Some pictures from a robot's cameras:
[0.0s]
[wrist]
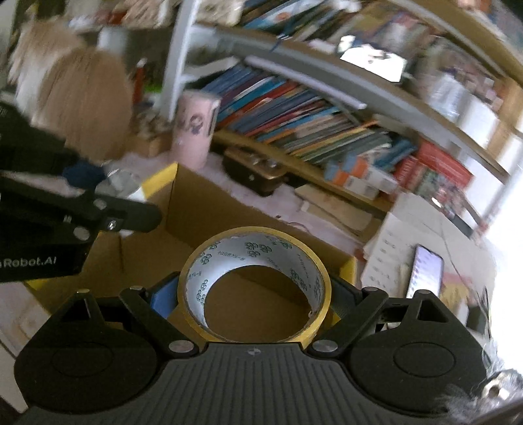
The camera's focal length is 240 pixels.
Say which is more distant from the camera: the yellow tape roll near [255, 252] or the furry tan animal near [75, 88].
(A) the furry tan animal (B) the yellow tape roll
(A) the furry tan animal
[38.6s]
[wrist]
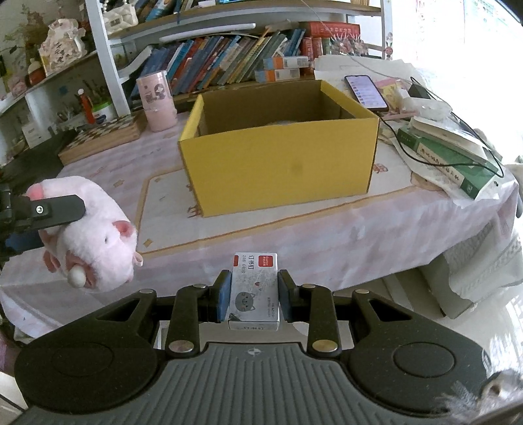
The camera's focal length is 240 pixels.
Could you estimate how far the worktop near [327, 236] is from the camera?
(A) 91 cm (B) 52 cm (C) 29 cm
(C) 29 cm
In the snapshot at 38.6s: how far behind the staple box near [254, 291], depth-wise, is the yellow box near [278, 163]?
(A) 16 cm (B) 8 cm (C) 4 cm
(A) 16 cm
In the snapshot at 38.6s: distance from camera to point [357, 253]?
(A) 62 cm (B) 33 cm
(B) 33 cm
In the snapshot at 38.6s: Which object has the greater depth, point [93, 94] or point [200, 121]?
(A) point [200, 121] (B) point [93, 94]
(B) point [93, 94]
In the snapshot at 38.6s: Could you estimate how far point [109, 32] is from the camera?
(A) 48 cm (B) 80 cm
(A) 48 cm
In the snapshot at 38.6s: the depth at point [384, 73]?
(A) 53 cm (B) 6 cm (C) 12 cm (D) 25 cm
(A) 53 cm
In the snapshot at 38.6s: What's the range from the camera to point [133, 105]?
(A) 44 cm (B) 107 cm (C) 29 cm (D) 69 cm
(D) 69 cm
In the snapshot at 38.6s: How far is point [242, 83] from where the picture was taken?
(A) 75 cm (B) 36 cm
(A) 75 cm
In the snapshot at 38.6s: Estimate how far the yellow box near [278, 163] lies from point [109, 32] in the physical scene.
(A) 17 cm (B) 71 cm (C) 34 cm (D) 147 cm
(B) 71 cm
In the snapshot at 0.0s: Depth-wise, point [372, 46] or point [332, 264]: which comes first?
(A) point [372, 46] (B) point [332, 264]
(B) point [332, 264]
